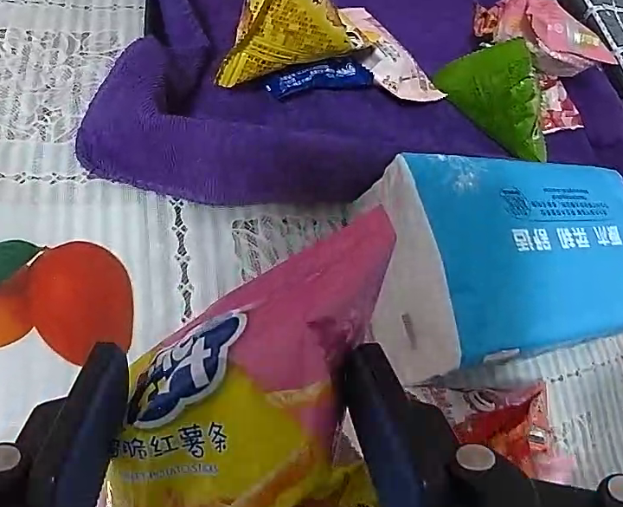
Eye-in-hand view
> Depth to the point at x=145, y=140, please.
Approximately 20.0 cm.
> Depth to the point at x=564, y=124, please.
Approximately 33.9 cm.
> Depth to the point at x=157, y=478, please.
Approximately 9.4 cm.
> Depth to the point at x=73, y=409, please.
Approximately 8.7 cm.
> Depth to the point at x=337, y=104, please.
Approximately 27.7 cm.
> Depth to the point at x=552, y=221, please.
Approximately 21.4 cm.
